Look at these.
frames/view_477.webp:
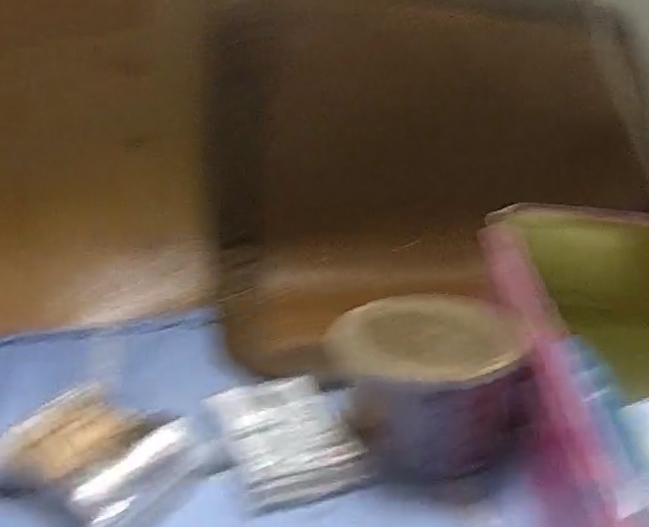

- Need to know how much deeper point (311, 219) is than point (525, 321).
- 19.5 cm
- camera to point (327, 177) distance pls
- 51.0 cm
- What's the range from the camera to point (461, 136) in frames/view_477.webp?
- 52.1 cm
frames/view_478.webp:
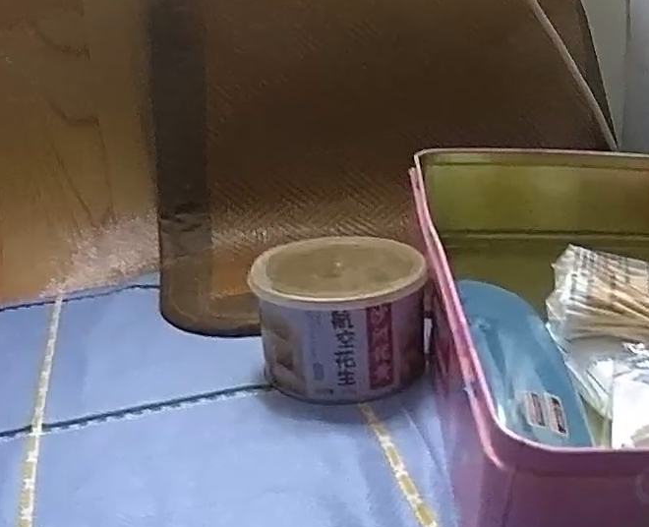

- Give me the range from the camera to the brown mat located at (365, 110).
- 53.8 cm
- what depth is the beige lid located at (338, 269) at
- 34.8 cm
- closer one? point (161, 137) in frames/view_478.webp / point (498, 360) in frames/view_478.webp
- point (498, 360) in frames/view_478.webp
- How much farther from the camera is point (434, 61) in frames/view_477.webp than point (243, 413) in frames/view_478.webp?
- 17.6 cm
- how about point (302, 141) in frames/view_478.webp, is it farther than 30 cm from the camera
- yes
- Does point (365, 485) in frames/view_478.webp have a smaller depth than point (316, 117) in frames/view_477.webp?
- yes
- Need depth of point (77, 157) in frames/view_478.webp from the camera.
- 52.7 cm
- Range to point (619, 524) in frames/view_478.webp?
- 19.3 cm
